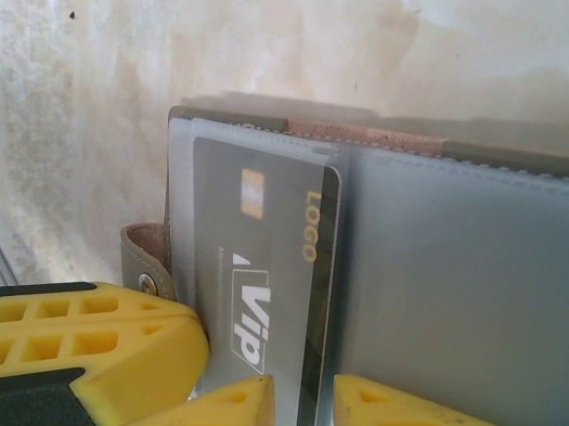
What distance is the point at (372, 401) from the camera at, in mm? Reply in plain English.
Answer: The point at (372, 401) lies at roughly 77 mm from the camera.
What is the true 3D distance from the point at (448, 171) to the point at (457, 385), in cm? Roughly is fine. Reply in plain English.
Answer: The distance from the point at (448, 171) to the point at (457, 385) is 4 cm.
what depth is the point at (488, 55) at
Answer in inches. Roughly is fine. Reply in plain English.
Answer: The point at (488, 55) appears at a camera distance of 3 in.
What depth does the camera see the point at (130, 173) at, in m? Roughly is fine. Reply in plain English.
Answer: The distance from the camera to the point at (130, 173) is 0.18 m.
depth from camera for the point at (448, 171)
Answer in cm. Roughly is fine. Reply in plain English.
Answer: From the lens, the point at (448, 171) is about 7 cm away.
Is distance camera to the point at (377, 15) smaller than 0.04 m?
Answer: no
